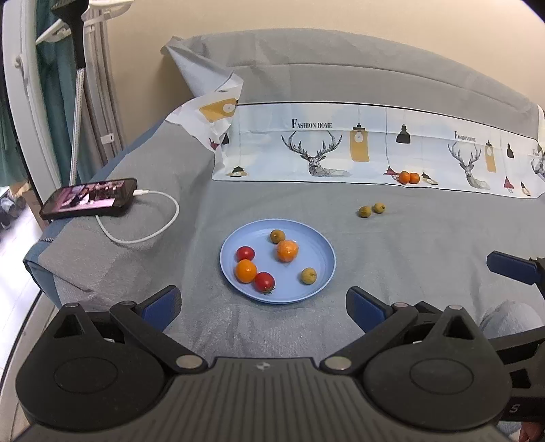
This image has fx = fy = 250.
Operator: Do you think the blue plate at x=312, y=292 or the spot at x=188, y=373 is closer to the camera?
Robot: spot at x=188, y=373
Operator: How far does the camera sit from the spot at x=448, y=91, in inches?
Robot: 24.7
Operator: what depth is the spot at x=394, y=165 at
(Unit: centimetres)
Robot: 73.4
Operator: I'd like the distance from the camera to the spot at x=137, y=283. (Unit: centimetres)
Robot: 27.6
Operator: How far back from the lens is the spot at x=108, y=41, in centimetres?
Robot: 66.3
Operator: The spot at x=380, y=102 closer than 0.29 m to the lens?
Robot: No
